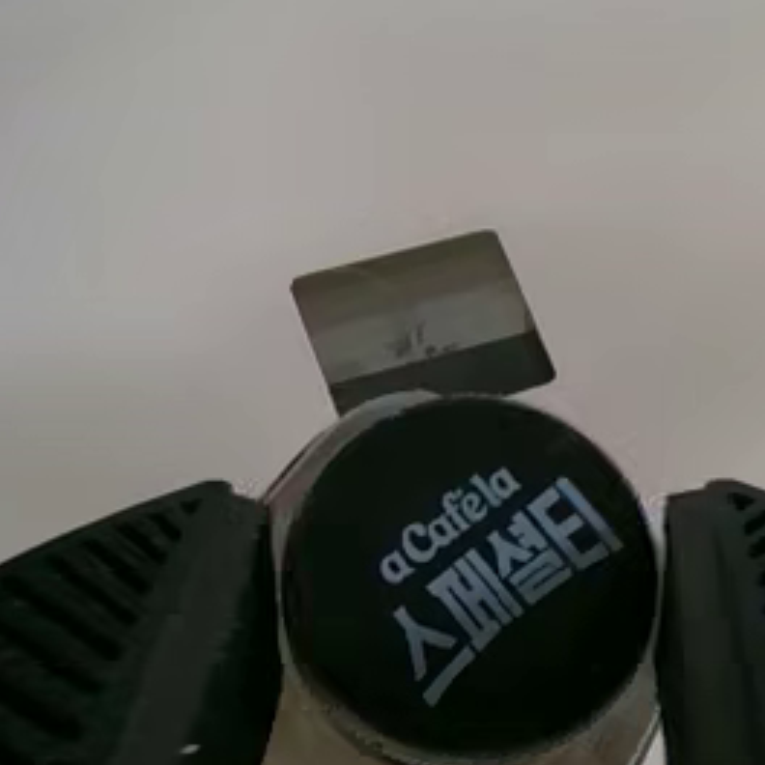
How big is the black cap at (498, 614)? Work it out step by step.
Real span ≈ 3.8 cm
Edges: (337, 453), (597, 713)
Span in the image = √((597 − 337)² + (713 − 453)²) = 368 px
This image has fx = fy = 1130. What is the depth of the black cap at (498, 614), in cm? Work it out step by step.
Depth = focal length × real span ÷ span in the image = 1130 × 3.8 ÷ 368 = 11.7 cm
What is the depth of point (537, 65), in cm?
35.9
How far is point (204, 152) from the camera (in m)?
0.325
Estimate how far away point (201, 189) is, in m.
0.320
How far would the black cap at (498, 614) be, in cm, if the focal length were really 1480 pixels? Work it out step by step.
Depth = focal length × real span ÷ span in the image = 1480 × 3.8 ÷ 368 = 15.3 cm
